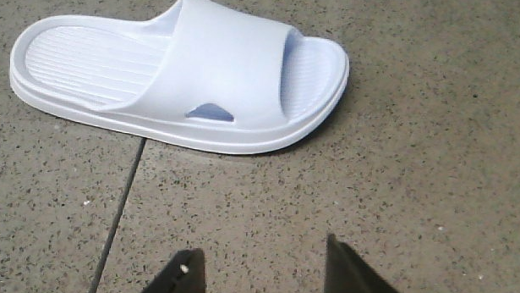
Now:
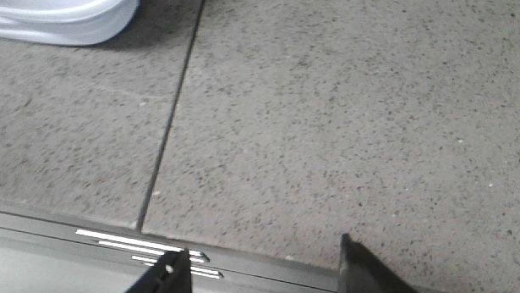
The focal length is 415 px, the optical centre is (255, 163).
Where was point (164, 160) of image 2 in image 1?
[107, 267]
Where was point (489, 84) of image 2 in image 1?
[461, 165]
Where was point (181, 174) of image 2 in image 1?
[126, 285]
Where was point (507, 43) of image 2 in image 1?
[474, 123]
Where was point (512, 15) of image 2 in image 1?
[475, 96]
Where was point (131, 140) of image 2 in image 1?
[70, 245]
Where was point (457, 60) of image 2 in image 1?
[425, 142]
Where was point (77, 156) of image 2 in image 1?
[4, 268]
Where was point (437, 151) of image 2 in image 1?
[416, 240]
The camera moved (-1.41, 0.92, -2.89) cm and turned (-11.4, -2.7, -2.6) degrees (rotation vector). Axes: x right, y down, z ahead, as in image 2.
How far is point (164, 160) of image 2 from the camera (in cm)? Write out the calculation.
Same point in image 1: (107, 267)
Lens distortion: small
Corrected for the turn = (107, 267) rotated by (11.4, 2.7, 2.6) degrees = (130, 175)
Disparity in x = 130 - 164 = -34 px
Pixels from centre = 130 - 255 = -125 px
Depth = (focal length · move right - pixels from centre · move ahead) / disparity = (415 · (-1.41) - (-125) · (-2.89)) / (-34) = (-585.15 - 361.25) / (-34) = -946.4 / (-34) = 27.8 cm
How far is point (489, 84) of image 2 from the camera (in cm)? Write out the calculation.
Same point in image 1: (461, 165)
Lens distortion: small
Corrected for the turn = (461, 165) rotated by (11.4, 2.7, 2.6) degrees = (491, 91)
Disparity in y = 91 - 84 = 7 px, too small to triangulate
Depth by eye ≈ 30.4 cm
